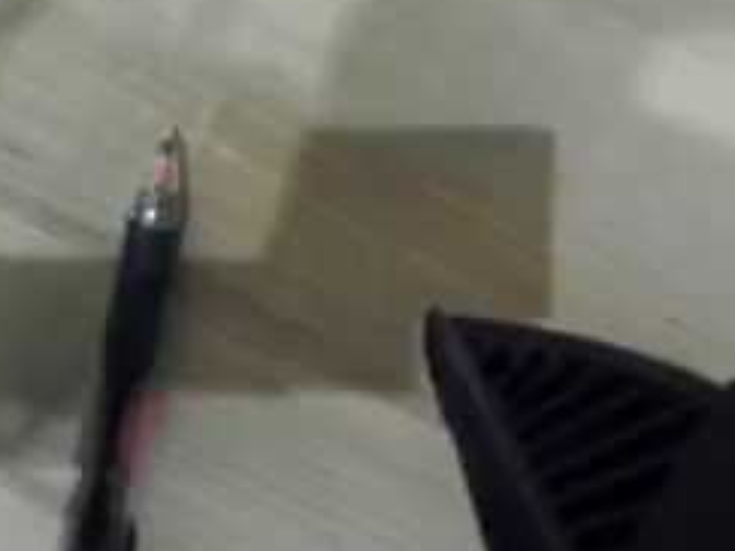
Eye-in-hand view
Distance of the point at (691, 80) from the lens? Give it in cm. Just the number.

22.8

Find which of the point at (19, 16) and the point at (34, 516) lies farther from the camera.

point at (34, 516)

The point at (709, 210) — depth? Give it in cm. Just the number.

23.6

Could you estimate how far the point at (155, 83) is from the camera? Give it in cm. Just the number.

22.1

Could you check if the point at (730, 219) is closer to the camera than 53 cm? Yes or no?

yes

